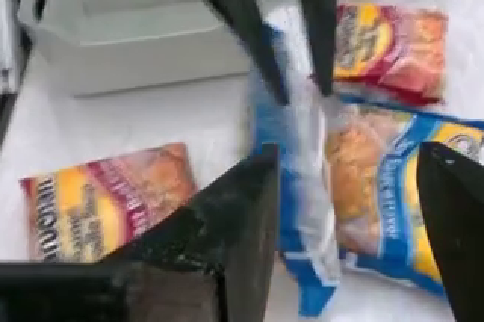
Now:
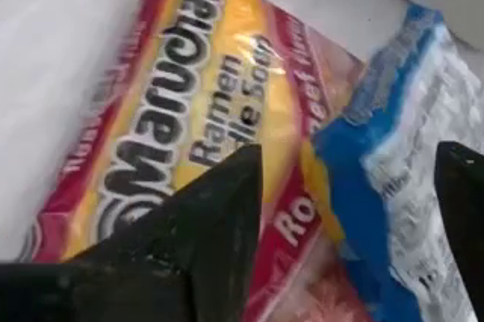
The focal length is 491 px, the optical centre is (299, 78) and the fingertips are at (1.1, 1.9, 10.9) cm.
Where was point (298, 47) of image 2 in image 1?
[109, 174]
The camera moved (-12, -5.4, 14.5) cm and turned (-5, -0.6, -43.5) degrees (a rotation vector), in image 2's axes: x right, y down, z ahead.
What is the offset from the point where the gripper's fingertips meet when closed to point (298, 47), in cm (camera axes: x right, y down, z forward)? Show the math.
Match in image 1: (109, 174)
Lens distortion: small
Without the rotation = (109, 174) rotated by (5, 0.6, 43.5) degrees = (116, -20)
Parallax in x = 116 - 298 = -182 px
Pixels from centre = 116 - 299 = -183 px
Depth = (focal length * move right - pixels from centre * move ahead) / parallax = (491 * (-12) - (-183) * 14.5) / (-182) = (-5892 - (-2653.5)) / (-182) = -3238.5 / (-182) = 17.8 cm
Right of the camera = (x - centre x) * depth / focal length = (298 - 299) * 17.8 / 491 = 0.0 cm
Down from the camera = (y - centre y) * depth / focal length = (47 - 78) * 17.8 / 491 = -1.1 cm
From the fingertips = (right, down, depth) - fingertips = (0.0, -1.1, 17.8) - (1.1, 1.9, 10.9) = (-1.1, -3.0, 6.9) cm
Between the fingers? no
